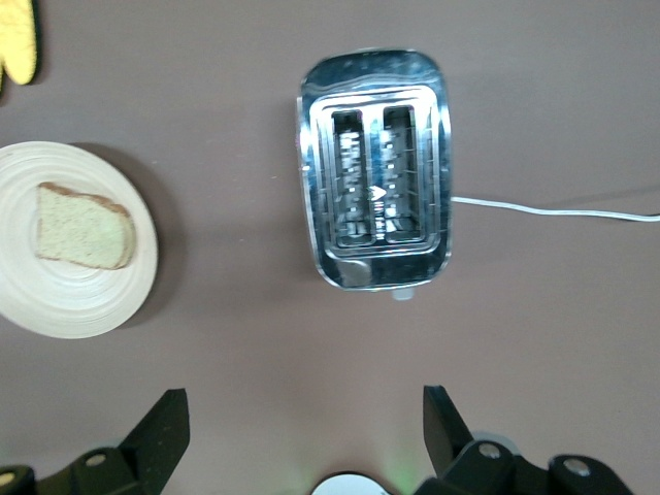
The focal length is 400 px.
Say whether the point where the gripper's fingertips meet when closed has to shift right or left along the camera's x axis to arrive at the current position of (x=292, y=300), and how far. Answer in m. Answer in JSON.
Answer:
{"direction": "left", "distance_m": 0.053}

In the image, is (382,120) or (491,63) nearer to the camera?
(382,120)

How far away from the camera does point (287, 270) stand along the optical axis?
624 mm

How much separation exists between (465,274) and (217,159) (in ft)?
1.361

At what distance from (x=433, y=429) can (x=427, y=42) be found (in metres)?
0.542

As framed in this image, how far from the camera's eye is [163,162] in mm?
595

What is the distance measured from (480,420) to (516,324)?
17.9cm

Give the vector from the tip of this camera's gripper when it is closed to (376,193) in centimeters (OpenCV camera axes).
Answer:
(5.9, -12.1, 27.2)

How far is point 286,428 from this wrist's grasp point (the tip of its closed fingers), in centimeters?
58.3

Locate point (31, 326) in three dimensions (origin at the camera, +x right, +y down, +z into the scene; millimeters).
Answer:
(-479, 123, 629)

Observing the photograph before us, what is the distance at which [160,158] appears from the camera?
0.594m

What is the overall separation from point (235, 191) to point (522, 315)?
0.485 metres

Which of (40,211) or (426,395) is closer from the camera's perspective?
(426,395)

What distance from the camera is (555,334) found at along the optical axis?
631 millimetres

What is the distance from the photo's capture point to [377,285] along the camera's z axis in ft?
1.439

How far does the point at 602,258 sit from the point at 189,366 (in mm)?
680

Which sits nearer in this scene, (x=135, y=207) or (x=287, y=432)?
(x=135, y=207)

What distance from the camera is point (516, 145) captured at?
0.569m

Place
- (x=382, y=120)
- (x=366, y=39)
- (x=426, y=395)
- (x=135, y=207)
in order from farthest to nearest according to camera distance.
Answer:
(x=135, y=207) → (x=366, y=39) → (x=382, y=120) → (x=426, y=395)

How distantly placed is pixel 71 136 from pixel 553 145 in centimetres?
70.7

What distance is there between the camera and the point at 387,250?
43.0cm

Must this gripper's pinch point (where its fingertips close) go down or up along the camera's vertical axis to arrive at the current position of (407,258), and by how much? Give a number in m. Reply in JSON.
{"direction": "up", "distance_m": 0.050}

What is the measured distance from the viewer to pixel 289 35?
54.8cm

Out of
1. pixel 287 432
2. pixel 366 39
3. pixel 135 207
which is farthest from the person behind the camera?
pixel 287 432

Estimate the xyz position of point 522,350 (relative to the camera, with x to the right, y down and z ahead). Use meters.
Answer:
(0.305, 0.163, 0.639)

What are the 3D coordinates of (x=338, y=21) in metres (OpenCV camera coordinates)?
(0.008, -0.311, 0.541)

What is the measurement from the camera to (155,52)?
1.833ft
